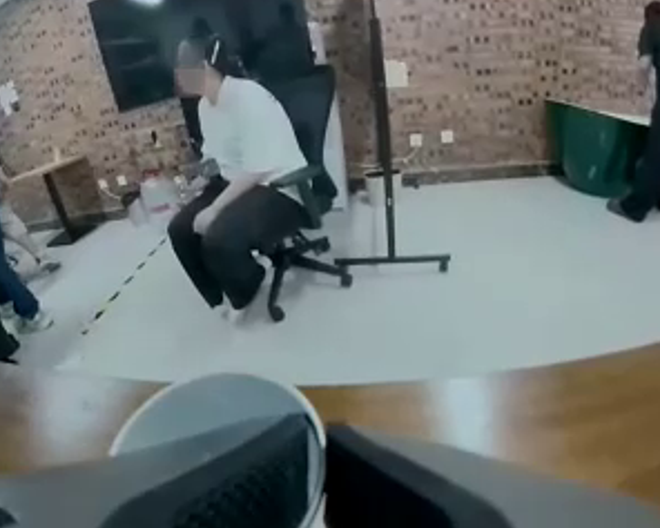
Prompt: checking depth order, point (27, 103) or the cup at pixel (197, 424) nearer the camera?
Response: The cup at pixel (197, 424).

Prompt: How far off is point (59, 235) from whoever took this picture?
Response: 2.78 m.

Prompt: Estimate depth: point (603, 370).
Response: 0.23 m.

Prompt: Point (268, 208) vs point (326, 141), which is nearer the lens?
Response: Point (268, 208).

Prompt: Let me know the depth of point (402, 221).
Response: 2.11 m.

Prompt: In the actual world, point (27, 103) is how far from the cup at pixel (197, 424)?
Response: 4.02 m.

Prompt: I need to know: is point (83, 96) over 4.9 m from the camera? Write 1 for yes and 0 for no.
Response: 0

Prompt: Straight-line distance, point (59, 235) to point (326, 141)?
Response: 2.80 m.

